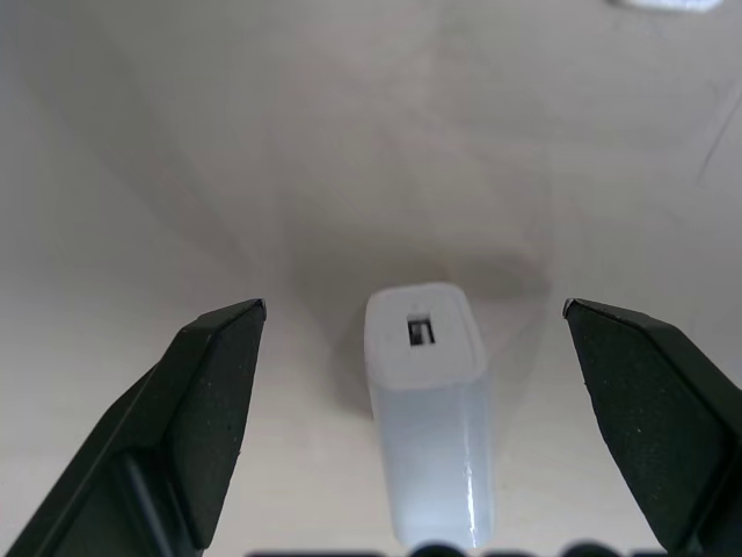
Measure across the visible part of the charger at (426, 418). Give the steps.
Actual size ≈ 2.3 cm
Edge pixels: (375, 425), (487, 411)
Size in pixels = sqrt((487 - 375)^2 + (425 - 411)^2) = 113 px
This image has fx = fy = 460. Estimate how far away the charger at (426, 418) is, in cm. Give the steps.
Depth = focal length * actual size / size in pixels = 460 * 2.3 / 113 = 9.4 cm
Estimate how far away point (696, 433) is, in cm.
6.3
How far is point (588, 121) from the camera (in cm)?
9.1
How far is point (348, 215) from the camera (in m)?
0.10
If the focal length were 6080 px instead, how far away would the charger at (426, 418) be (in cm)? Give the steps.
Depth = focal length * actual size / size in pixels = 6080 * 2.3 / 113 = 123.8 cm
